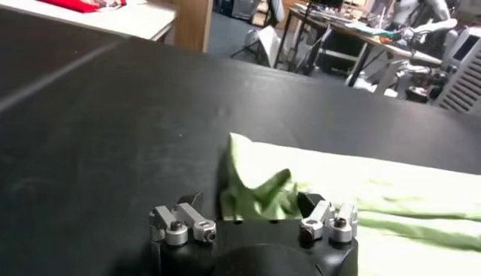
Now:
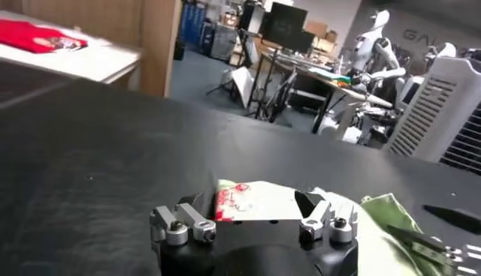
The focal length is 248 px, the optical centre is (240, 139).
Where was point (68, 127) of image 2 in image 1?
[140, 85]
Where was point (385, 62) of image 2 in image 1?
[431, 13]
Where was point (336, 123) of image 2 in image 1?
[372, 84]
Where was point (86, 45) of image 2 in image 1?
[125, 3]
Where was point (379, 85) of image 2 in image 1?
[422, 41]
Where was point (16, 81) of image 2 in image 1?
[77, 40]
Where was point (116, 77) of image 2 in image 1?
[158, 37]
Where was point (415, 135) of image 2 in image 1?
[471, 94]
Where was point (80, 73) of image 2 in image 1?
[129, 31]
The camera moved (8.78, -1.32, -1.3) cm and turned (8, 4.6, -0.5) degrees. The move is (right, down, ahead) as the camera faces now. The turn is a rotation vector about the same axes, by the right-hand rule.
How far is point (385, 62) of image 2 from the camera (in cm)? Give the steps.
In image 1: (431, 13)
Lens distortion: small
With the camera's turn undone = (431, 13) rotated by (-8, -4.6, 0.5) degrees = (393, 61)
Shift in x = 393 − 385 = 8 px, too small to triangulate
Estimated depth ≈ 262.8 cm
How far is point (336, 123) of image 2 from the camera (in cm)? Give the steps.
In image 1: (372, 84)
Lens distortion: small
With the camera's turn undone = (372, 84) rotated by (-8, -4.6, 0.5) degrees = (345, 122)
Shift in x = 345 − 336 = 9 px, too small to triangulate
Estimated depth ≈ 288.8 cm
